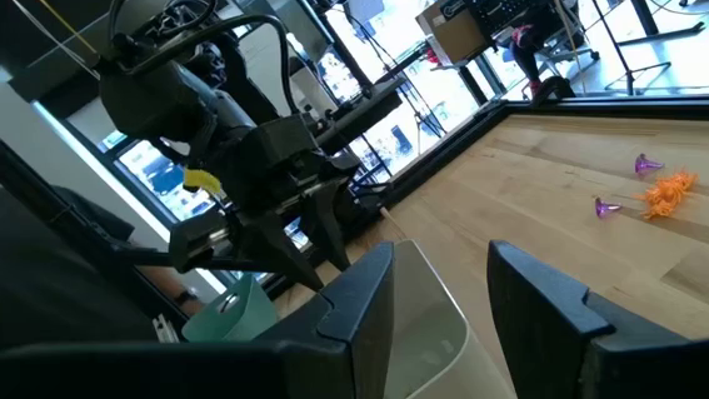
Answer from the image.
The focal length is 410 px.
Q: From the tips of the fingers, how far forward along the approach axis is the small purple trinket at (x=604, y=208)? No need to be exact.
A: 26 cm.
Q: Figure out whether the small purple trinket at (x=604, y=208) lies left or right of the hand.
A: Right.
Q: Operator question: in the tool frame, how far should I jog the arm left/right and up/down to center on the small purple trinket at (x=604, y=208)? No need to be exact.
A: Right: 18 cm / down: 10 cm.
